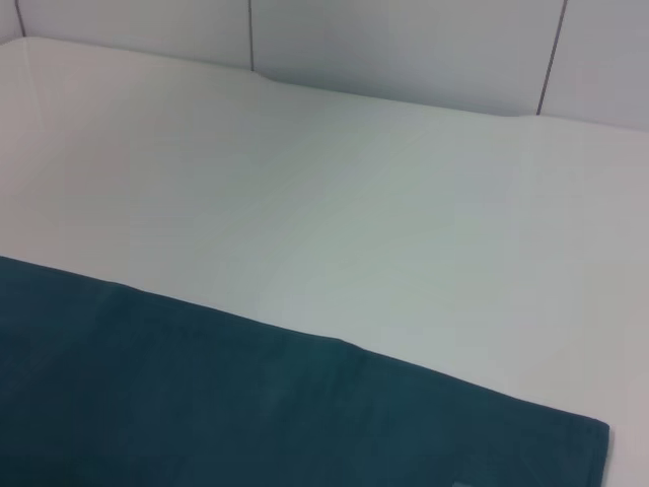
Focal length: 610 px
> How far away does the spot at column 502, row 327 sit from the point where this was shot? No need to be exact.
about 47 cm
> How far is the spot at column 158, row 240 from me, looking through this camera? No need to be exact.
about 55 cm
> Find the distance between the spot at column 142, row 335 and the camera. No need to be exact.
about 44 cm
